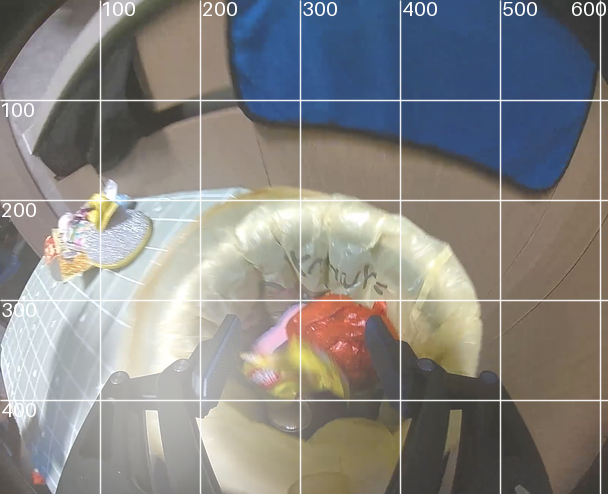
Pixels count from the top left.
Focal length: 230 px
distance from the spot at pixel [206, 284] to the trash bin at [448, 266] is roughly eighteen centimetres
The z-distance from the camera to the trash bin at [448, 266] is fifteen centimetres.
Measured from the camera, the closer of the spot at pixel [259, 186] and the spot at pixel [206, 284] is the spot at pixel [206, 284].
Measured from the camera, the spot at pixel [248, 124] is twenty-two centimetres away.
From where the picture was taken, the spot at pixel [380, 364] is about nine centimetres away.
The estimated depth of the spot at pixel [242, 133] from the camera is twenty-three centimetres.
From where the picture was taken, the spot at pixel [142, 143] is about twenty-six centimetres away.
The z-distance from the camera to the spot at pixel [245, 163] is twenty-six centimetres.
